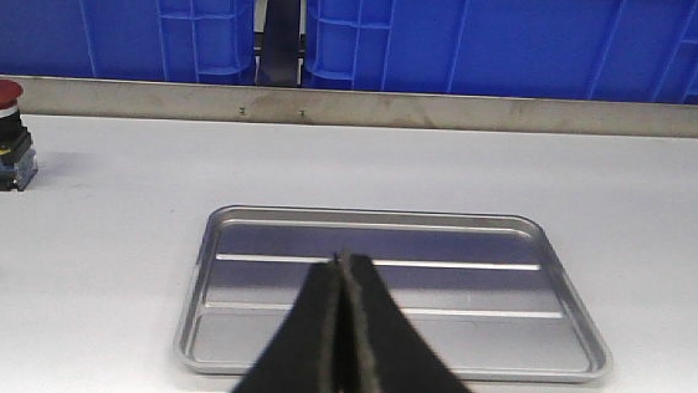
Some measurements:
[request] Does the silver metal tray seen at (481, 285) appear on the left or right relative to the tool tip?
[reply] right
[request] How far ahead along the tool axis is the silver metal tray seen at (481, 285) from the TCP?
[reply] 23.8 centimetres
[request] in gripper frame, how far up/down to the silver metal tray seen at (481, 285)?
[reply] down by 15.6 centimetres
